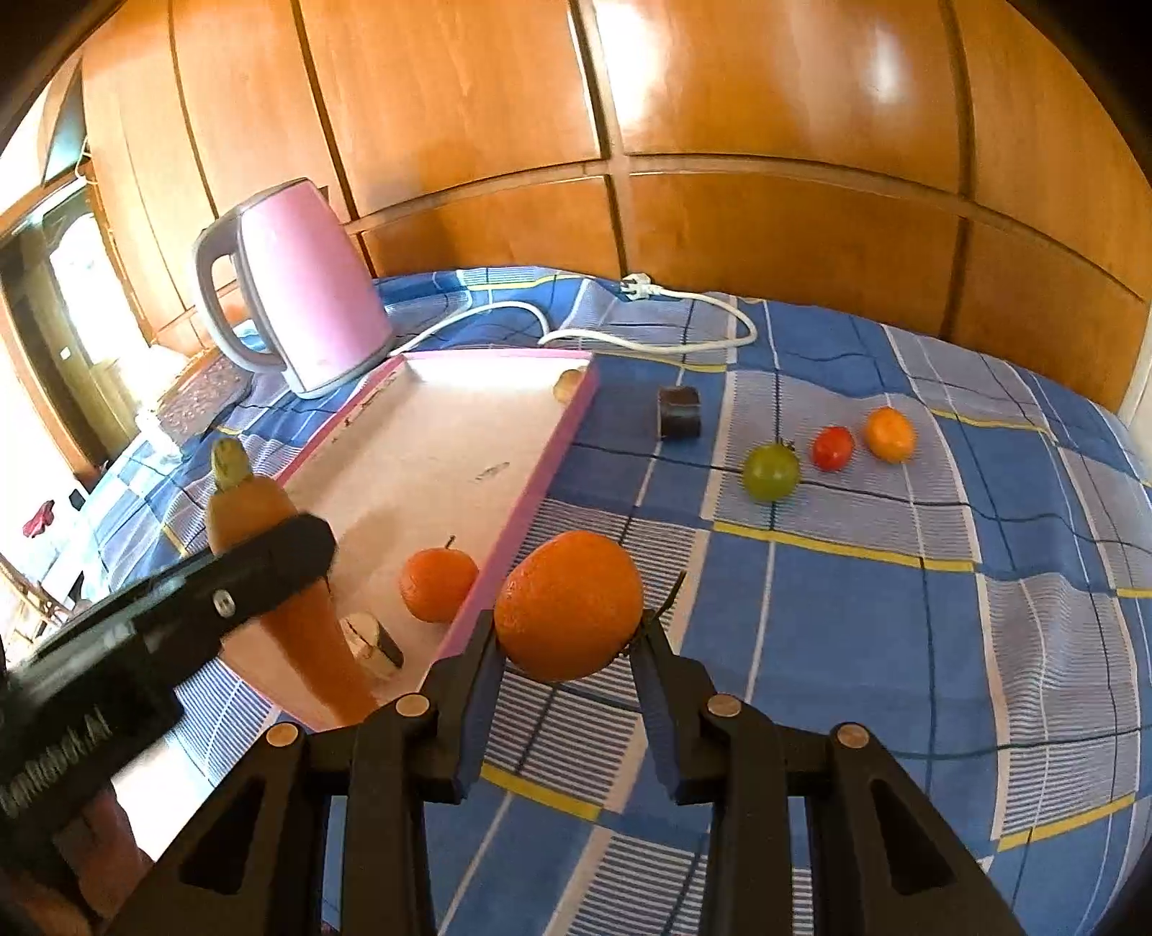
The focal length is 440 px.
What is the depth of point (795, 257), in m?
0.366
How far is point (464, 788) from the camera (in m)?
0.064
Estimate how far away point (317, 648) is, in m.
0.111
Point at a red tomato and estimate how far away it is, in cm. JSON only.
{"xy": [834, 446], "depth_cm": 22.9}
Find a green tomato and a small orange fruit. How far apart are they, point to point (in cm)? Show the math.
Green tomato: at (774, 466), depth: about 21.8 cm
Small orange fruit: at (438, 579), depth: about 18.6 cm
Difference across the image: about 17.6 cm
Depth difference = 21.8 - 18.6 = 3.2 cm
Total distance = sqrt(difference across the image^2 + depth difference^2) = sqrt(17.6^2 + 3.2^2) = 17.9 cm
